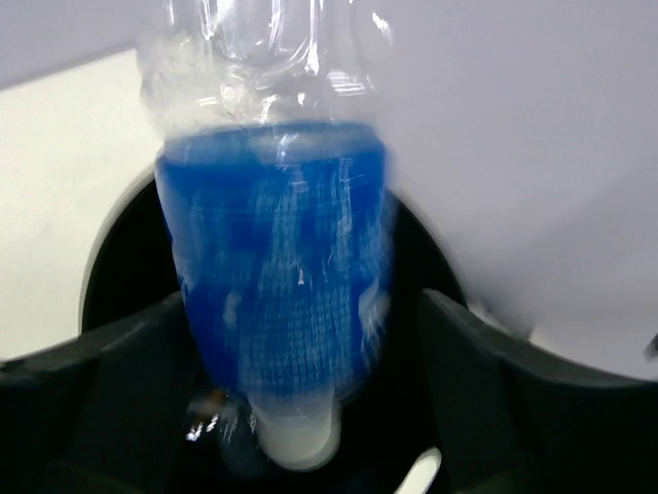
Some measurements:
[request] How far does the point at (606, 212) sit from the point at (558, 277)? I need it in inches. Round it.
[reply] Best guess: 5 in.
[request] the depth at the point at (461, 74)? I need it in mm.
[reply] About 482 mm from the camera.
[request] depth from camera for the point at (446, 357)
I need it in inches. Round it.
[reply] Looks like 4 in.
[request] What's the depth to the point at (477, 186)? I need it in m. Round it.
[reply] The camera is 0.56 m from the point at (477, 186).
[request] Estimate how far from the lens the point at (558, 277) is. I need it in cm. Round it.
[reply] I'd estimate 58 cm.
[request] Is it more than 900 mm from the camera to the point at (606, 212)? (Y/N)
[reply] N
